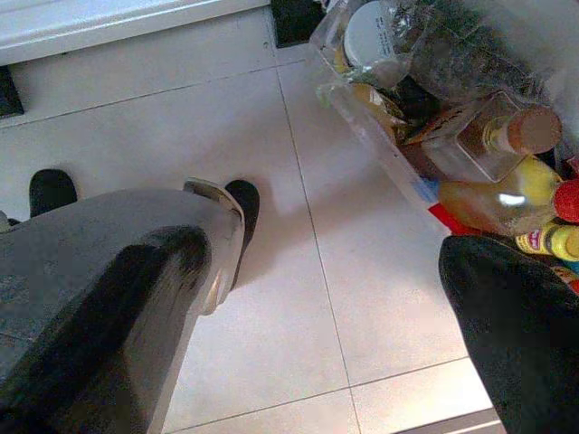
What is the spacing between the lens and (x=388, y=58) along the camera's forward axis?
1.348 ft

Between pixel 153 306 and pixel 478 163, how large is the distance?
0.313m

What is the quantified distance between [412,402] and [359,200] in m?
0.385

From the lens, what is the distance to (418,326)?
66.0 cm

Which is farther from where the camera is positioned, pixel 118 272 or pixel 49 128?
pixel 49 128

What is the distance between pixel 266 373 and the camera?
661 millimetres

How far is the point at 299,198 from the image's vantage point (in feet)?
2.093

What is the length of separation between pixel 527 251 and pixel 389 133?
0.633 feet

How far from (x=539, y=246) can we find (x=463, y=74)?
0.602 ft

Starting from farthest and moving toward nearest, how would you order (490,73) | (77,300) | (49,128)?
(49,128) > (490,73) > (77,300)

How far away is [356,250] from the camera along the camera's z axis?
0.645m

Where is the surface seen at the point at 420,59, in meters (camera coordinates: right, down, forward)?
(0.144, -0.169, 0.402)

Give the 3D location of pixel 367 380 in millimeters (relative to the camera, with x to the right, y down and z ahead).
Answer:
(144, 308, 671)

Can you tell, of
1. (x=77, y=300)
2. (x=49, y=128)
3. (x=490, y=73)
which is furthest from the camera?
(x=49, y=128)

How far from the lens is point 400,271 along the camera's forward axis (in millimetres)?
650

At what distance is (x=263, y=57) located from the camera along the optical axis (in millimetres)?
601

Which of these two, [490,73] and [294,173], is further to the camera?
[294,173]

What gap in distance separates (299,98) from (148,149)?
26.8 cm

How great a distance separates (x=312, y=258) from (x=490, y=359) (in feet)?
1.855

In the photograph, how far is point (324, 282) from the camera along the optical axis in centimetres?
64.7

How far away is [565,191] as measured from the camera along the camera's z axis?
287 millimetres

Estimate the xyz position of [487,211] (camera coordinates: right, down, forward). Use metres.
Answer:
(0.181, -0.002, 0.334)

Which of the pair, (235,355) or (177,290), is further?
(235,355)
